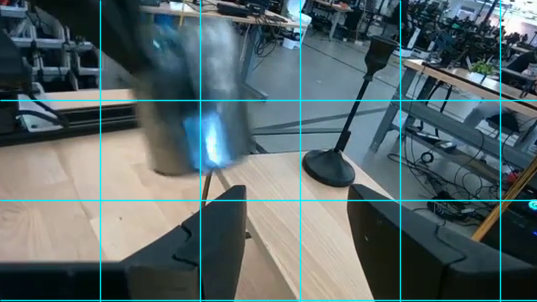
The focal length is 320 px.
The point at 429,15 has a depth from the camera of 4415 mm.
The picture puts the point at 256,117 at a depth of 2786 mm.
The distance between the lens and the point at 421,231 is 71 mm.
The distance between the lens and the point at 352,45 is 5828 mm.
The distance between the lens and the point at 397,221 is 77 mm.
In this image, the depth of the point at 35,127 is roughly 519 mm.
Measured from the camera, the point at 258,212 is 305 mm away.
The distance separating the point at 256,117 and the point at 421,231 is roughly 2736 mm.
